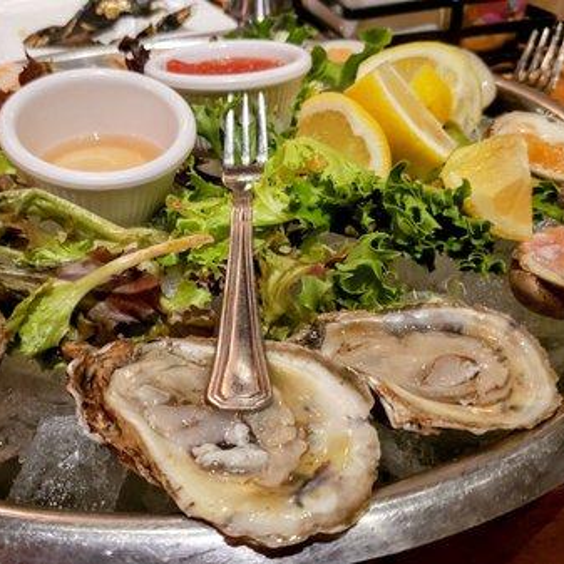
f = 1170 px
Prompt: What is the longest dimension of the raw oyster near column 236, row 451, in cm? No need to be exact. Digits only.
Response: 9

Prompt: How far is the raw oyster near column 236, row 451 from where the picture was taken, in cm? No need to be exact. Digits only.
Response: 32

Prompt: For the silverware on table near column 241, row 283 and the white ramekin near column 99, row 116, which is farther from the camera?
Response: white ramekin

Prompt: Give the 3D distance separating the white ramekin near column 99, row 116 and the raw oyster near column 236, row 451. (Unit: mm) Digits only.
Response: 182

